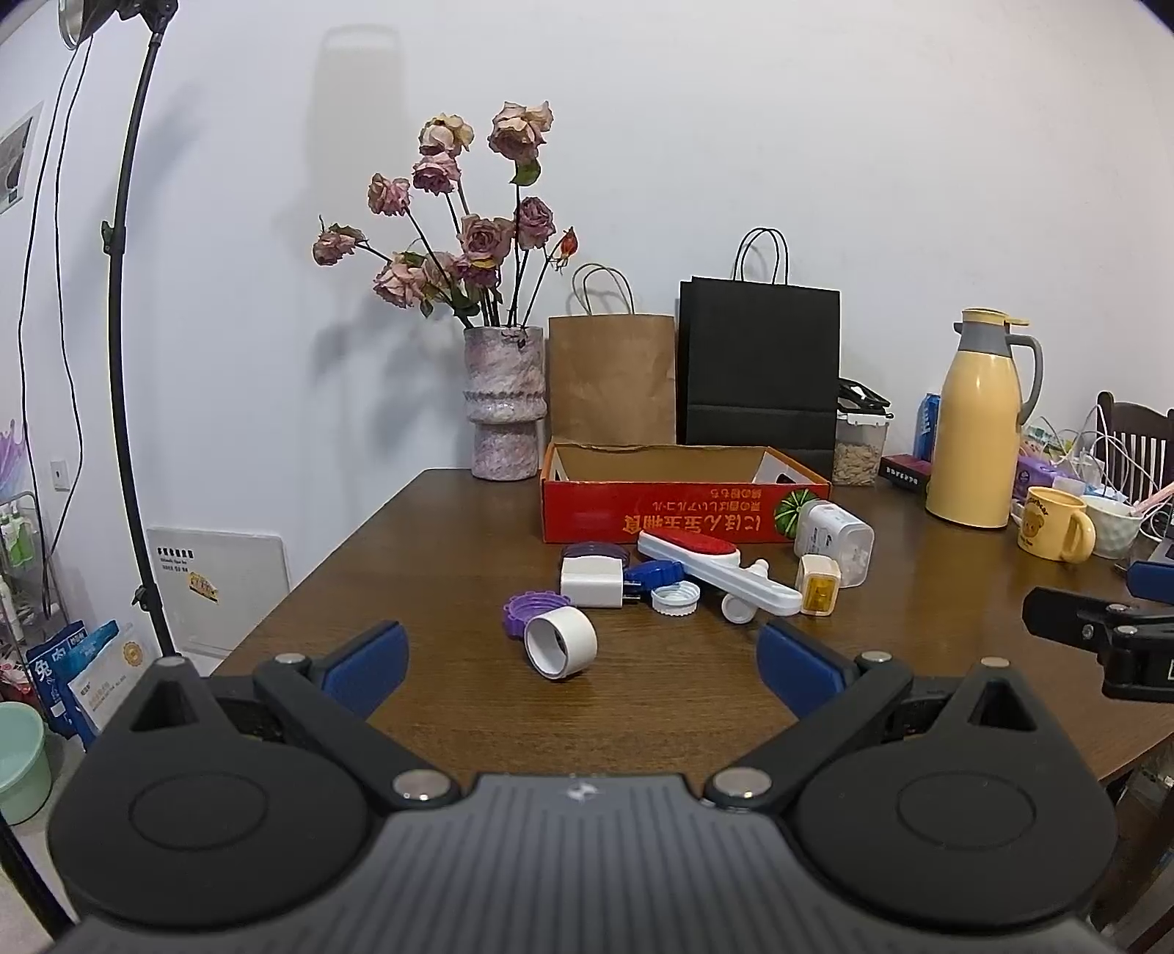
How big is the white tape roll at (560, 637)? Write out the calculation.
Physical size ≈ 4.3 cm
Edge pixels: (548, 612), (573, 674)
Size in pixels = √((573 - 548)² + (674 - 612)²) = 67 px
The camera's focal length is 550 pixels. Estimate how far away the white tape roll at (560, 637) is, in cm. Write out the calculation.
Distance = focal length · physical size / size in pixels = 550 · 4.3 / 67 = 35.3 cm
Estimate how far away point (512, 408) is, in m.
0.805
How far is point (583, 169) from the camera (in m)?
0.819
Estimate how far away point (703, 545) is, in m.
0.472
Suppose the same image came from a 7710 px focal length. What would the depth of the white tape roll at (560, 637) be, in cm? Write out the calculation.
Distance = focal length · physical size / size in pixels = 7710 · 4.3 / 67 = 494.8 cm
